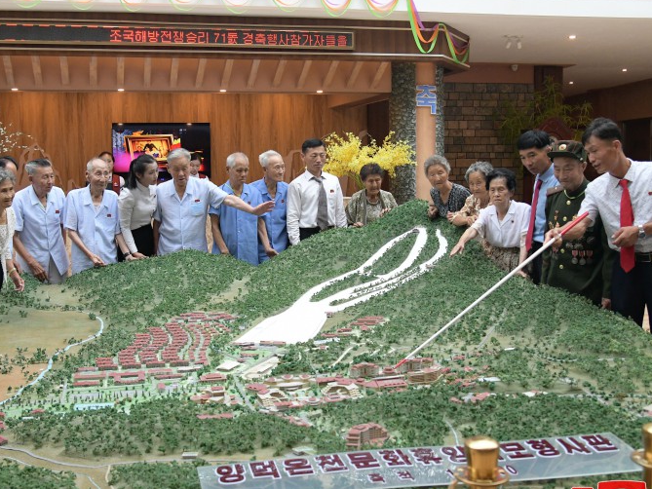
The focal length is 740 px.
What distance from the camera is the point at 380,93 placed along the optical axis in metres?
10.2

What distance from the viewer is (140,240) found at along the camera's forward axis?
6051mm

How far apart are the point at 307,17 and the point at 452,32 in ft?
6.65

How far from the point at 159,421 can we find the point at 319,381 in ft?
2.31

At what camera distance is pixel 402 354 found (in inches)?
129

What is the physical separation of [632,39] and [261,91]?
5318 mm

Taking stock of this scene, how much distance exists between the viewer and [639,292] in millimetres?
3871

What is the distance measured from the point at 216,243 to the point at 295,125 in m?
7.03

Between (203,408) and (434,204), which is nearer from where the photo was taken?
(203,408)

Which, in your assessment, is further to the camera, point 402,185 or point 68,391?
point 402,185

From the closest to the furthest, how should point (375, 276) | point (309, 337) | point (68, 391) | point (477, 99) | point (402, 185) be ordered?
1. point (68, 391)
2. point (309, 337)
3. point (375, 276)
4. point (402, 185)
5. point (477, 99)

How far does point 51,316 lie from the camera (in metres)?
4.15

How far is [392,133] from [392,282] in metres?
5.61

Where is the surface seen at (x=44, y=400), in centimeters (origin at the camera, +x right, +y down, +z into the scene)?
(-107, 60, 275)

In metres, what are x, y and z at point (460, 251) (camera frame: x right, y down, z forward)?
(0.78, 0.04, 4.38)

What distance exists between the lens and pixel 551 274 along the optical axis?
13.7 ft

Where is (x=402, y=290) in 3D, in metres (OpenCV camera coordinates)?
(0.42, 0.25, 4.14)

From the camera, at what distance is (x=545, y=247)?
3.63 meters

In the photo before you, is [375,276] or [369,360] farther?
[375,276]

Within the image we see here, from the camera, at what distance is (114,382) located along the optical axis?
2980 mm

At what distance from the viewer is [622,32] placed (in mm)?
10226

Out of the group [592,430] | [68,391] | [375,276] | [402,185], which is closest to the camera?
[592,430]

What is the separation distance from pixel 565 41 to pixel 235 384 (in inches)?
370
